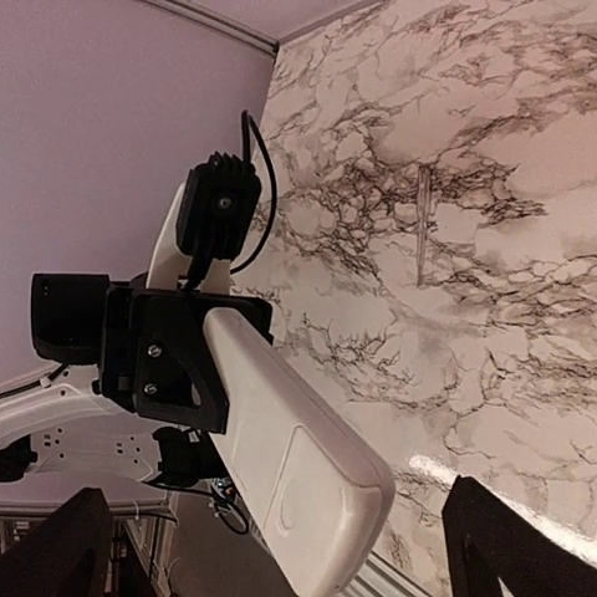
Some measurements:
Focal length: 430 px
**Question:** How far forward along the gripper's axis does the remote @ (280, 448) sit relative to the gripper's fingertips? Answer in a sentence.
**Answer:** The axial distance from the jaws to the remote @ (280, 448) is 3.3 centimetres.

